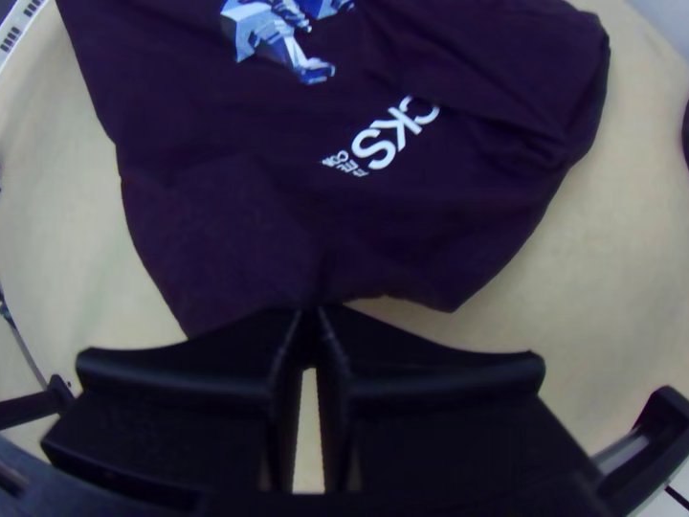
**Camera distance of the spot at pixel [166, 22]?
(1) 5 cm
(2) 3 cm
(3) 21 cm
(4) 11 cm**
(3) 21 cm

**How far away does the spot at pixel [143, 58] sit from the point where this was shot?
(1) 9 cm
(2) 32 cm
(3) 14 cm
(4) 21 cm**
(4) 21 cm

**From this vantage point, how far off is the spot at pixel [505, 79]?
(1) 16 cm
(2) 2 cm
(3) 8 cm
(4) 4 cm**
(1) 16 cm

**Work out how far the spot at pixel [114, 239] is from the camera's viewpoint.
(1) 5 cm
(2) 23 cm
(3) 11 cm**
(2) 23 cm

